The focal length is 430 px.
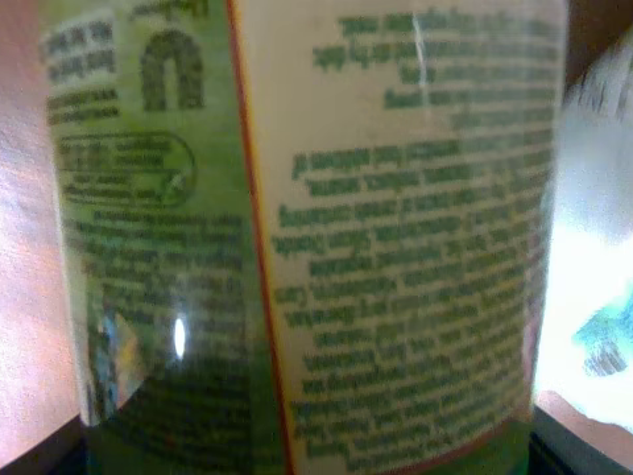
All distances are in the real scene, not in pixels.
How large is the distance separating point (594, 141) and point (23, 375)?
284 mm

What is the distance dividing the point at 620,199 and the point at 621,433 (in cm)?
18.8

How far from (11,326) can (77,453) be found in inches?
7.61

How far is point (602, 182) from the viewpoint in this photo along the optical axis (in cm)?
13.2

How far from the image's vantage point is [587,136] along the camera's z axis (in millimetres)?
139

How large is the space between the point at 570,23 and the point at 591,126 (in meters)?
0.038

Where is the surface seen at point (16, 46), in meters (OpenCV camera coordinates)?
(-0.108, -0.069, 0.152)

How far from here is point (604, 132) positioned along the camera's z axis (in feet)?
0.441

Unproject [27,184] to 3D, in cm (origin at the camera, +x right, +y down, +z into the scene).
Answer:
(-12.1, -2.2, 17.6)

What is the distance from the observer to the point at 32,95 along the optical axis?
0.160 meters

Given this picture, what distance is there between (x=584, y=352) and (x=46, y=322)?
0.799ft

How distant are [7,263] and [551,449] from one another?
222 millimetres

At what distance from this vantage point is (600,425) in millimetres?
239

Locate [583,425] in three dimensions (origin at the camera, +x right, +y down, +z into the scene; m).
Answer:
(0.150, 0.106, 0.239)

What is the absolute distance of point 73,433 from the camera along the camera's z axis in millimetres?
65

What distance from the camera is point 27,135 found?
6.57 inches

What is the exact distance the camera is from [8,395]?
235 mm

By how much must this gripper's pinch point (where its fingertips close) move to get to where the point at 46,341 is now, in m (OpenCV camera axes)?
(-0.136, 0.019, 0.121)

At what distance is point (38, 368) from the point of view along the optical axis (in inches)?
8.86
